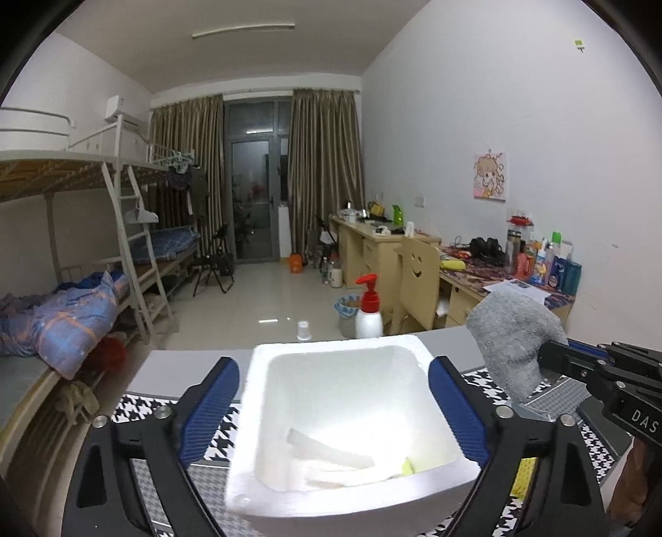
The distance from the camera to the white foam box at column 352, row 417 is 28.2 centimetres.
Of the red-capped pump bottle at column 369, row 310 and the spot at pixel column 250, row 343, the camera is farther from the spot at pixel column 250, row 343.
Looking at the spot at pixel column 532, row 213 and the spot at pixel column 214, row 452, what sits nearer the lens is the spot at pixel column 214, row 452.
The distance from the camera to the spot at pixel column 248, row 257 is 392.4 centimetres.
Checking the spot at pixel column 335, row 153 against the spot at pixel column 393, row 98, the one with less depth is the spot at pixel column 393, row 98.
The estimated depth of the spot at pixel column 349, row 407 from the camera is 27.6 centimetres.
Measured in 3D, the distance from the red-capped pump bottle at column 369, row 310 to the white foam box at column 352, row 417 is 15.1 centimetres.
